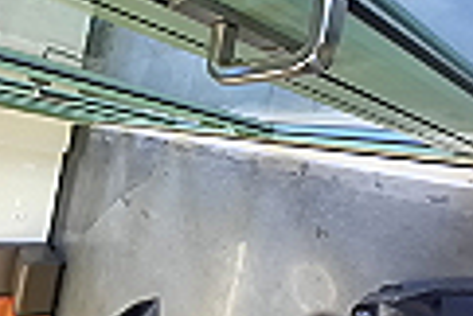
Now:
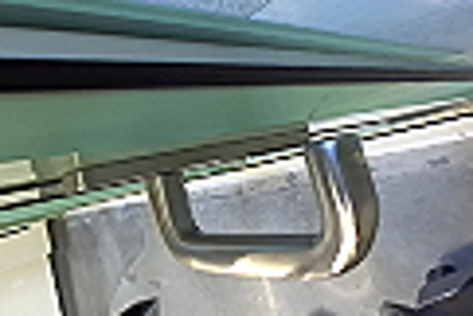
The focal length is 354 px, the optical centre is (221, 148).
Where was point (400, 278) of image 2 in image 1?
[357, 284]
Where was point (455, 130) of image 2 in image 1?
[468, 179]
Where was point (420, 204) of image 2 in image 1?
[405, 230]
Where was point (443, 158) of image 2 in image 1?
[444, 198]
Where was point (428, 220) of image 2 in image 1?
[405, 246]
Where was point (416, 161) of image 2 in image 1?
[419, 192]
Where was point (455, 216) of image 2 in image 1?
[430, 251]
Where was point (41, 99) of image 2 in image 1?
out of view
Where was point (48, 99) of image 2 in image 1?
out of view
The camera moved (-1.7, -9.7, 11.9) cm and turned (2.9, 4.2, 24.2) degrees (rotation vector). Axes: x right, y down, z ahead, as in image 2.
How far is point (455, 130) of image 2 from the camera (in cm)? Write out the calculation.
Match in image 1: (468, 179)
Lens distortion: small
With the camera's turn undone = (468, 179) rotated by (-2.9, -4.2, -24.2) degrees = (427, 101)
Disparity in y = 101 - 130 = -29 px
Pixels from centre = 101 - 148 = -47 px
Depth = (focal length * move down - pixels from centre * move ahead) / disparity = (354 * (-9.7) - (-47) * 11.9) / (-29) = (-3433.8 - (-559.3)) / (-29) = -2874.5 / (-29) = 99.1 cm
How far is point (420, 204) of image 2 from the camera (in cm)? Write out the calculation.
Match in image 1: (405, 230)
Lens distortion: small
With the camera's turn undone = (405, 230) rotated by (-2.9, -4.2, -24.2) degrees = (395, 170)
Disparity in y = 170 - 204 = -34 px
Pixels from centre = 170 - 148 = 22 px
Depth = (focal length * move down - pixels from centre * move ahead) / disparity = (354 * (-9.7) - 22 * 11.9) / (-34) = (-3433.8 - 261.8) / (-34) = -3695.6 / (-34) = 108.7 cm
